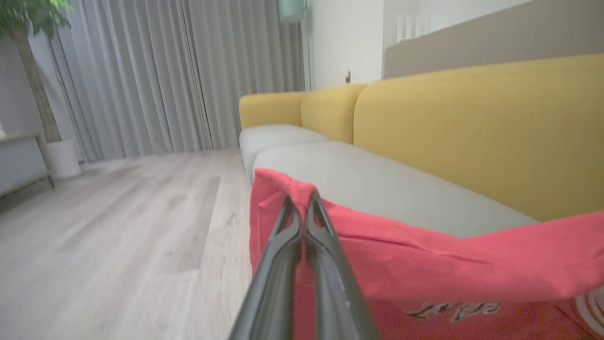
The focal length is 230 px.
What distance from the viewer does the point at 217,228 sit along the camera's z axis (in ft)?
3.864

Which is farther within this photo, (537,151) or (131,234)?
(131,234)

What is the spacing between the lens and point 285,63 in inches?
123.44

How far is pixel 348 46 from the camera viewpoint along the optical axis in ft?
6.253

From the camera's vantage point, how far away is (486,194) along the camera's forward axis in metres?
0.630

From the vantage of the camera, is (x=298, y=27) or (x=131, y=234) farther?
(x=298, y=27)

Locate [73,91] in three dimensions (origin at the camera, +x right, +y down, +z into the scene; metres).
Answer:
(-2.727, -1.066, 2.619)

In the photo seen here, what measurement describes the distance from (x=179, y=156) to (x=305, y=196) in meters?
3.227

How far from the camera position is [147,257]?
0.971 metres

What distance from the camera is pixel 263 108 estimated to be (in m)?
2.450

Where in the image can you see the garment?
(424,264)

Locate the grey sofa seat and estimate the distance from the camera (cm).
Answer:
(378, 184), 63.8 cm

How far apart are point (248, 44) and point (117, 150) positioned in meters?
2.187

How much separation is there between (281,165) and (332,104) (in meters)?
0.888

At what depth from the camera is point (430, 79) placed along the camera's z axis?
0.830 m

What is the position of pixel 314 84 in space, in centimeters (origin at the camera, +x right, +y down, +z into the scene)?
(15.1, -120.9, 289.1)

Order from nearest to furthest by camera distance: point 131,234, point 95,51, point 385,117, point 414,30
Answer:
point 385,117, point 131,234, point 414,30, point 95,51

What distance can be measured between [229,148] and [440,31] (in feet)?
9.007

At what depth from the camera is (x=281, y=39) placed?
3.031 m
